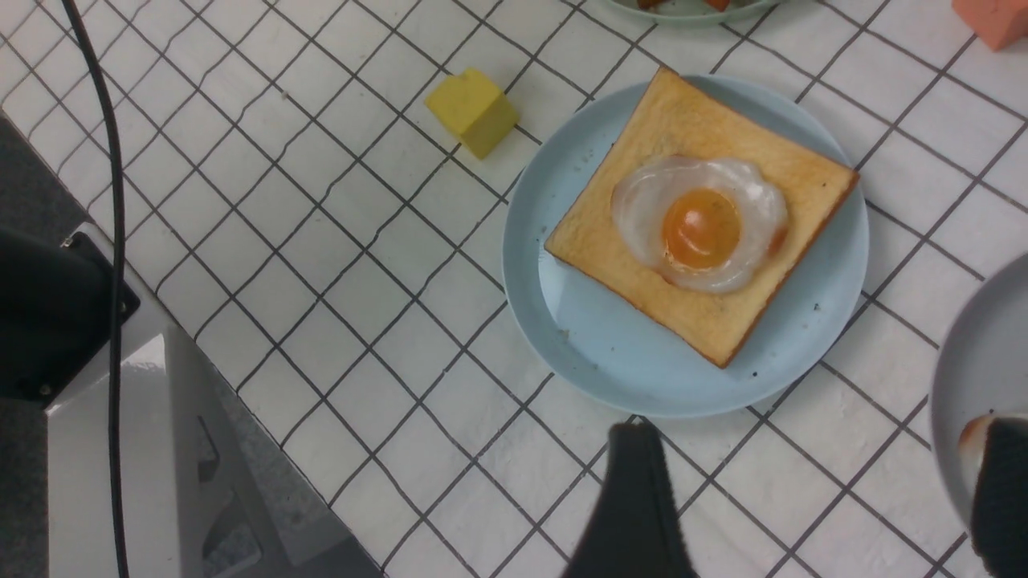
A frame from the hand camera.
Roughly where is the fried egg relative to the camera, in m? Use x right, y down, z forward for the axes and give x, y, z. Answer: [0.085, -0.039, 0.364]
